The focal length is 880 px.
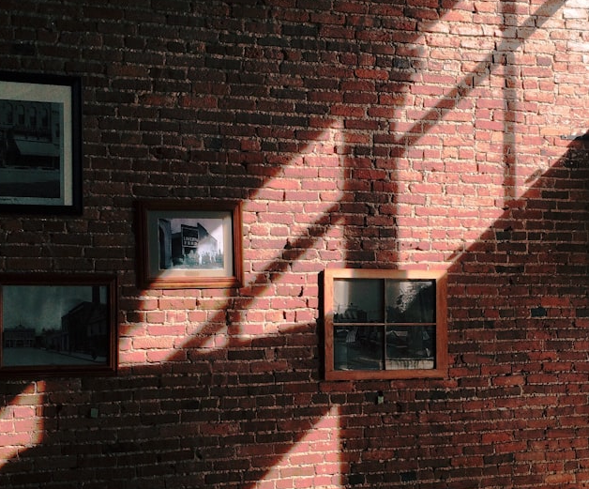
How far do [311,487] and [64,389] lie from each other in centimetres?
162

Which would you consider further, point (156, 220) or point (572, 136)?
point (572, 136)

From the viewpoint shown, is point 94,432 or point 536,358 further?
point 536,358

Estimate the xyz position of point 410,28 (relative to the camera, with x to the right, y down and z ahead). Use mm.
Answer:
(748, -1392, 5861)

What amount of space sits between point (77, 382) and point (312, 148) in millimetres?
2028

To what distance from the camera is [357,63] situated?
5724mm

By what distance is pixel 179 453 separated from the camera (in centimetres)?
515

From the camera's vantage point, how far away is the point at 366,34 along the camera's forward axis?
5.75 m

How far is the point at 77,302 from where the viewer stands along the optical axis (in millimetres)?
5023

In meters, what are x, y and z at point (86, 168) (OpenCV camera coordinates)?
(-1.20, -0.44, 5.13)

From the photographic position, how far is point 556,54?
617cm

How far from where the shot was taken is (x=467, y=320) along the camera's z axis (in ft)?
19.1

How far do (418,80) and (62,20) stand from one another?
2.27 metres

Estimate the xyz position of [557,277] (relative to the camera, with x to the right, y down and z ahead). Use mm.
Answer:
(1780, 226, 6044)

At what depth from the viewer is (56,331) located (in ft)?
16.3

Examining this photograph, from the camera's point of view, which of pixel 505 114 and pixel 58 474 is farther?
pixel 505 114

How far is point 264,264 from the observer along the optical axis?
17.8ft

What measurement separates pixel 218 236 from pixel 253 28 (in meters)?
1.30

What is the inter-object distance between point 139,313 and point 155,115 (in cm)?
117

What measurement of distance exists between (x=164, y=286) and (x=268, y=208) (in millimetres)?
813

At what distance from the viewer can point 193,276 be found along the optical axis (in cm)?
526
